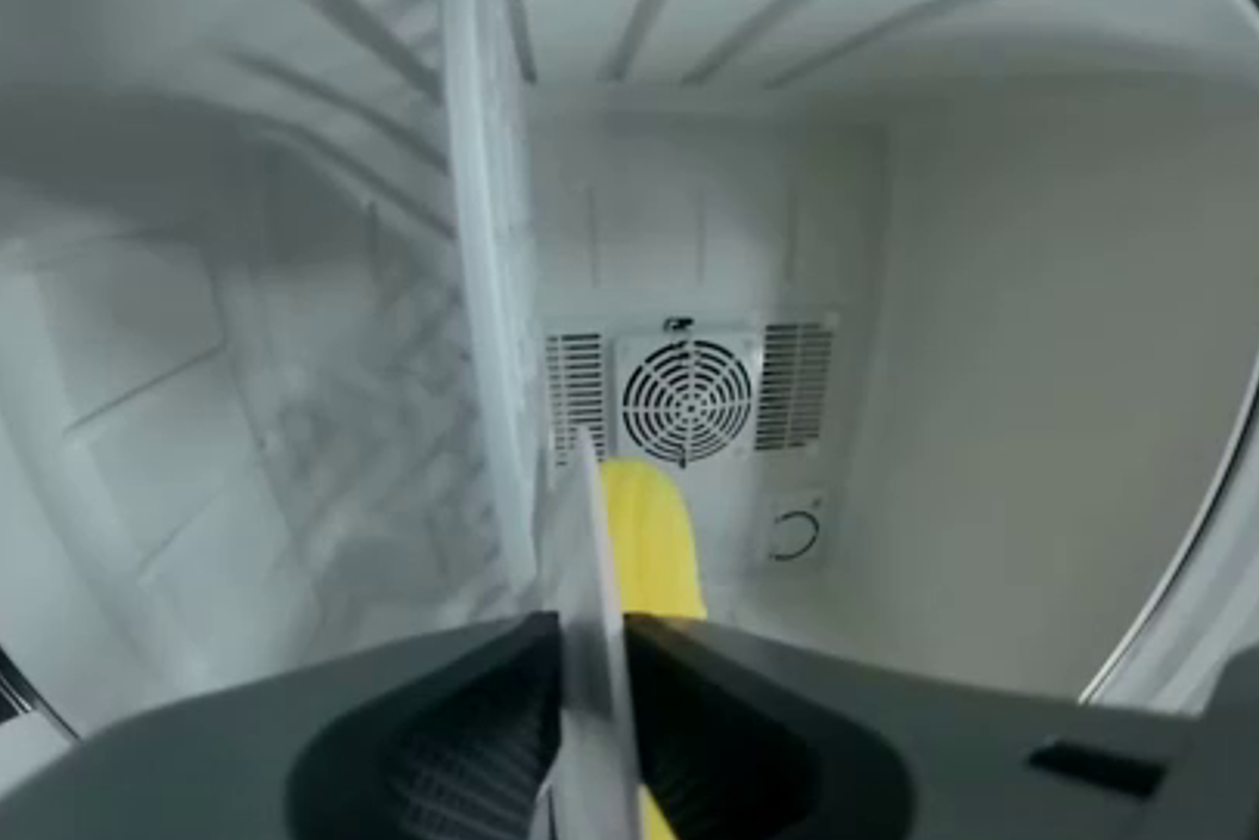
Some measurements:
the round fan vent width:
7.8 centimetres
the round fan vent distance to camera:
27.7 centimetres
